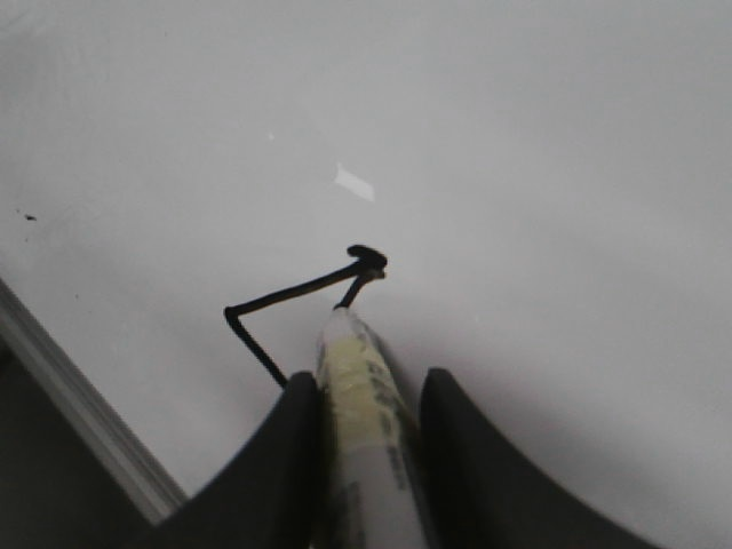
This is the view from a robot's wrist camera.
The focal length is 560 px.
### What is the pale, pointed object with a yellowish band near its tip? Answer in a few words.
A marker pen

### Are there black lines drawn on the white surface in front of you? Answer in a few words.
Yes, there are.

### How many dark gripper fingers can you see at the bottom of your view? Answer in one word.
Two

### Please compute the straight-line distance between the surface at (710,198) and the marker at (360,402). Tell me briefly.
I get 10.5 cm.

### How far does the surface at (607,479) sit from the surface at (715,89)? Tell me briefly.
Roughly 10.0 cm in a straight line.

